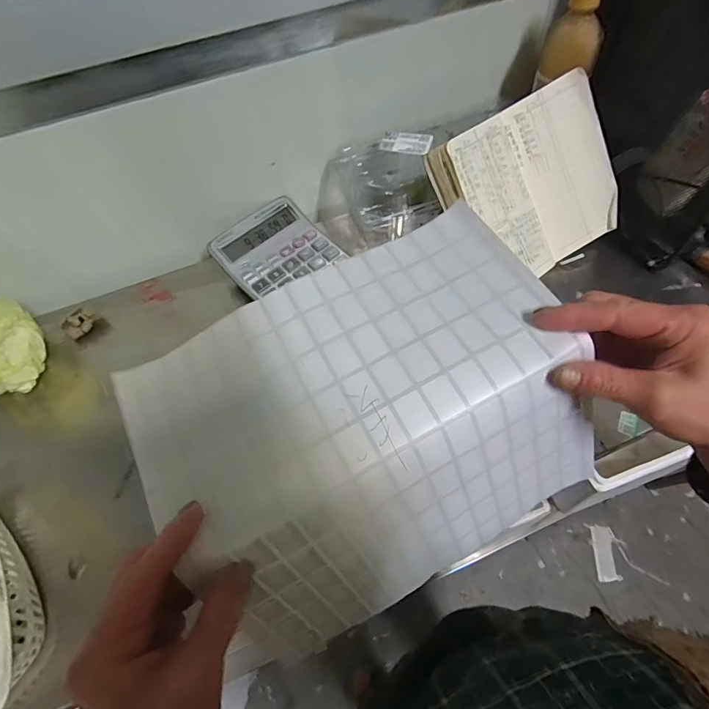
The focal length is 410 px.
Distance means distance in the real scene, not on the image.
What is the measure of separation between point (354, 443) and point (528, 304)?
0.145m

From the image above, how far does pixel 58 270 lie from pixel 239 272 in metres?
0.218

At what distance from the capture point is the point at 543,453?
0.294 meters

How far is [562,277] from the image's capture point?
513mm

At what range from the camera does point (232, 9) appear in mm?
574

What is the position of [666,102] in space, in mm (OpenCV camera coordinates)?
(368, -292, 498)

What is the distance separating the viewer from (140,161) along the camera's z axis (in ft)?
1.675

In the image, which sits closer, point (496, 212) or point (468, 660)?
point (468, 660)

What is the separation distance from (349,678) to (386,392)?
1.167 m

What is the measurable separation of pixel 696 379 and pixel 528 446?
0.104 meters

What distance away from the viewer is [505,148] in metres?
0.477

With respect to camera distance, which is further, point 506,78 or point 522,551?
point 522,551

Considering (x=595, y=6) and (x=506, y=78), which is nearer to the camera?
(x=595, y=6)

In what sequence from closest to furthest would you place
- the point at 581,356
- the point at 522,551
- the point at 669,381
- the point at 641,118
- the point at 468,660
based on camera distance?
the point at 669,381 < the point at 581,356 < the point at 468,660 < the point at 641,118 < the point at 522,551

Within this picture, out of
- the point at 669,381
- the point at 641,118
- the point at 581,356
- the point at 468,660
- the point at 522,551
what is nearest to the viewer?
the point at 669,381

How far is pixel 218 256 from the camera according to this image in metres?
0.537

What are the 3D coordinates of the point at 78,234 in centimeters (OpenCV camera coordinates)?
(-32.8, -13.9, 52.4)

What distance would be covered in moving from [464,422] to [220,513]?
6.05 inches

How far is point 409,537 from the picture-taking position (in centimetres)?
27.4

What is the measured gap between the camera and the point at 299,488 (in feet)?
0.775

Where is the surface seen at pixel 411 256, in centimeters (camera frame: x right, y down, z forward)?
(4.2, -6.9, 30.6)

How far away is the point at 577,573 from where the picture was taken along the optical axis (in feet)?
3.771

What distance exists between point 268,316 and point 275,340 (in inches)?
0.78
